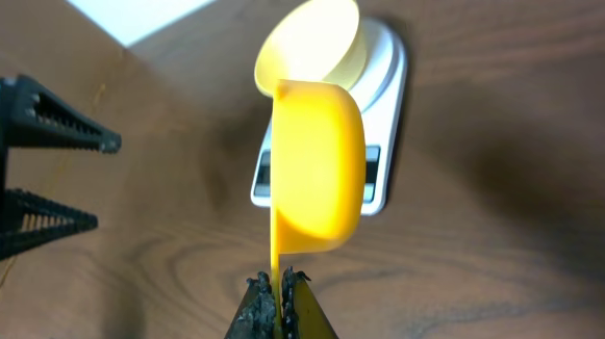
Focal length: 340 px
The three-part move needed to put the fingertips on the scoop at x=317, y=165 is one centimetre right, four centimetres up and two centimetres forward.
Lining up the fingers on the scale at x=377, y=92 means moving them ten centimetres right and two centimetres up.
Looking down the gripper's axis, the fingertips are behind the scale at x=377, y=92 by twenty-five centimetres.
